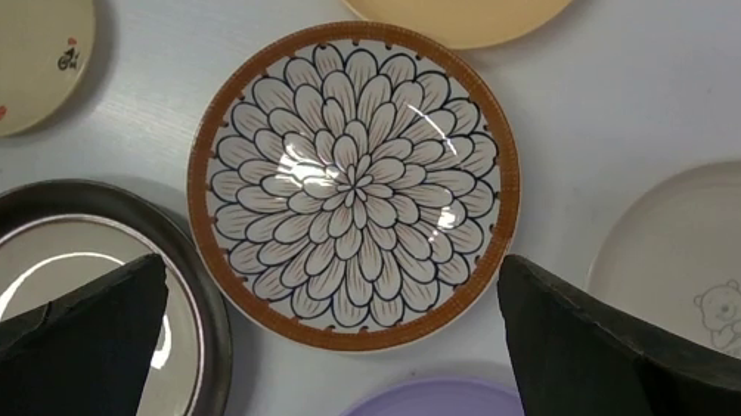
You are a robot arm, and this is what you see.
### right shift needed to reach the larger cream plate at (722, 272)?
yes

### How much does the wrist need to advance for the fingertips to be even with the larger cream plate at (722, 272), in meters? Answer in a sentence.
Along the gripper's pointing direction, the larger cream plate at (722, 272) lies ahead of the fingertips by 0.117 meters.

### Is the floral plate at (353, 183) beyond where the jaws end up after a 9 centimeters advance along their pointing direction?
yes

